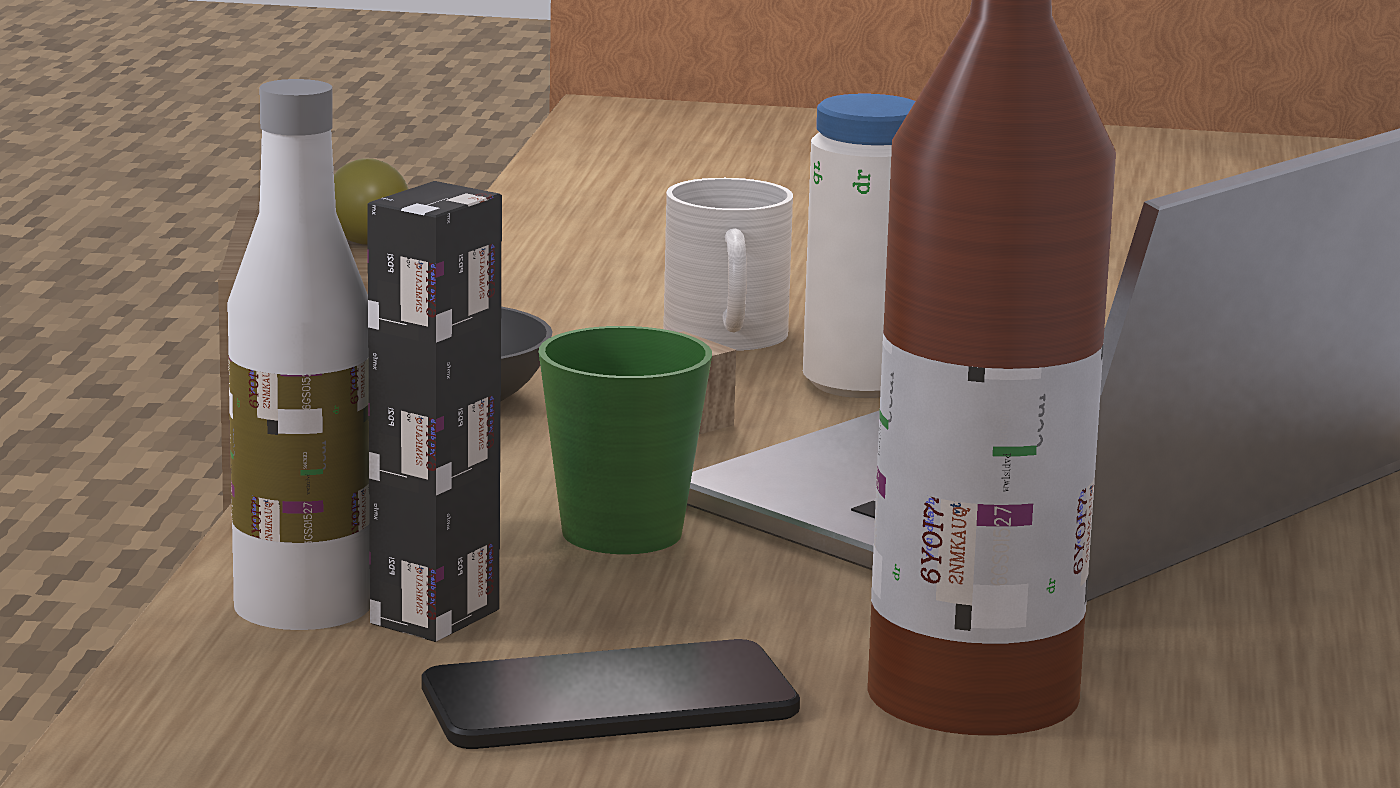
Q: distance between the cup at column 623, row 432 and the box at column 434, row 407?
It comes to 0.13 metres.
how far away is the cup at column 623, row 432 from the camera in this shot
I'd say 1.47 metres.
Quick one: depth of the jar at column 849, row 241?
1.70 metres or so.
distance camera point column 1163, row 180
The depth is 2.18 metres.
